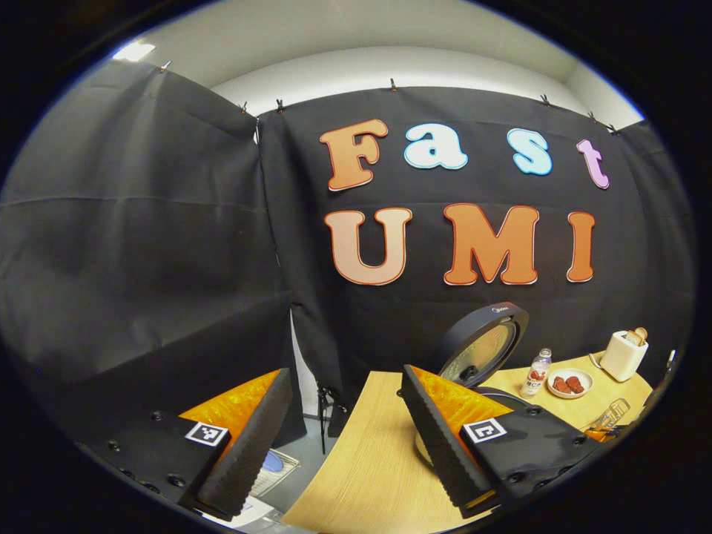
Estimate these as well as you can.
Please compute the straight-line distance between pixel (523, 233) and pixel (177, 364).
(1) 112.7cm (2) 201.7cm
(1)
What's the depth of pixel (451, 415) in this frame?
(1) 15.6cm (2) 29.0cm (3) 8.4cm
(3)
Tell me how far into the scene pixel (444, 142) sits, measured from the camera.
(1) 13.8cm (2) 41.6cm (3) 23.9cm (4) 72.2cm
(4)
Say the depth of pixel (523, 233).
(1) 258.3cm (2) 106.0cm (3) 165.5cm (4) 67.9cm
(4)
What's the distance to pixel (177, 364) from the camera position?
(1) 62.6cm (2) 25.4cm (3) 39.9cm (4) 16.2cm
(3)
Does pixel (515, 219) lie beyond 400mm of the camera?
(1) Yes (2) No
(1)
